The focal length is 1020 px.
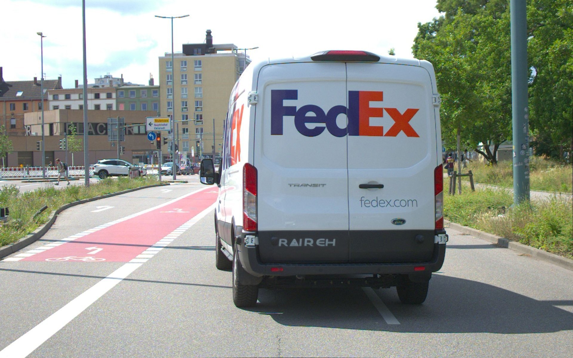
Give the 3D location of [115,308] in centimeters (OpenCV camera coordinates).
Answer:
(-173, 135, 1046)

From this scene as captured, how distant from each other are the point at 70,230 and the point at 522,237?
980cm

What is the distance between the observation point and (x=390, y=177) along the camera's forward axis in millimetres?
9392

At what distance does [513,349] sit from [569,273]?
6116mm

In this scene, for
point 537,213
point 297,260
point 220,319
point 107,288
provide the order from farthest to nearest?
point 537,213, point 107,288, point 220,319, point 297,260

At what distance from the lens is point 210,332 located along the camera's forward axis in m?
9.07

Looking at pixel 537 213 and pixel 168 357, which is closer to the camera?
pixel 168 357

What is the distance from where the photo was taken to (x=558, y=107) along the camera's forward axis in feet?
160

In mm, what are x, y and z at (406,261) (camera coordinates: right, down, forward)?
(1118, 781, 9386)

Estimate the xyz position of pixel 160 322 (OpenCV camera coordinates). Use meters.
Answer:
(-1.17, 1.38, 9.63)

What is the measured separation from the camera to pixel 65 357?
7.98 metres

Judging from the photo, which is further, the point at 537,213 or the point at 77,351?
the point at 537,213

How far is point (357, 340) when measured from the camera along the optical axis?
8.85m

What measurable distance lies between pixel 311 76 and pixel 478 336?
2.75 metres

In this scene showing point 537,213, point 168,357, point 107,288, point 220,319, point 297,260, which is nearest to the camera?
point 168,357

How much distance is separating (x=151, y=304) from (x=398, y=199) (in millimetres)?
3062

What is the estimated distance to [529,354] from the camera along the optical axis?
8.12 m

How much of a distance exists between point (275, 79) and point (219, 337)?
2371mm

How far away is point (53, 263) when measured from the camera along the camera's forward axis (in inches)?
590

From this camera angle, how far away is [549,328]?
9481 millimetres

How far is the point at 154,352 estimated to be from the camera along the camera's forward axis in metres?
8.06

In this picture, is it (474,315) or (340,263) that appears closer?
(340,263)

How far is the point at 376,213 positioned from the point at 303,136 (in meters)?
0.96
